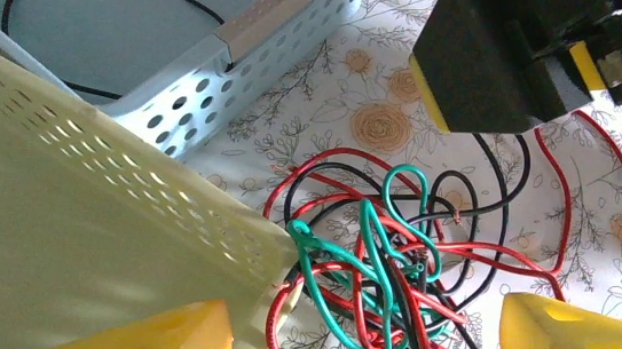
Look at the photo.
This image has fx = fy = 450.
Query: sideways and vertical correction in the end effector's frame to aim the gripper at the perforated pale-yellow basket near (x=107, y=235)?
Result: 5.2 inches to the left / 2.6 inches down
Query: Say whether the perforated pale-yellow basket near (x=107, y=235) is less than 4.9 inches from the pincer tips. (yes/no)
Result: no
